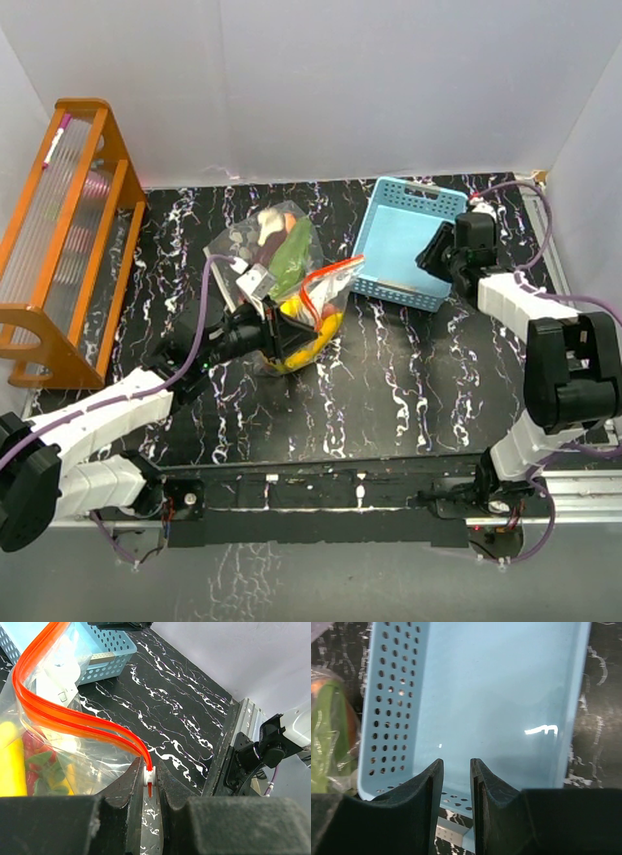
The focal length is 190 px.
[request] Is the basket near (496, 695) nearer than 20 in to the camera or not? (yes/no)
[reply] Yes.
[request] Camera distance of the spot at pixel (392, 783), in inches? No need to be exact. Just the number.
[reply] 11
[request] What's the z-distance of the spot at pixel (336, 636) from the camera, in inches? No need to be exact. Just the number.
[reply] 16
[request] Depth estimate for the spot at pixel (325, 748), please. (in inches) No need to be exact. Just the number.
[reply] 11
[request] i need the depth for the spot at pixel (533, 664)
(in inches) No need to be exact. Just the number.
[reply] 8
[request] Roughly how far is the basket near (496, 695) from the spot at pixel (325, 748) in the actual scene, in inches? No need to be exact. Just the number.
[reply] 10
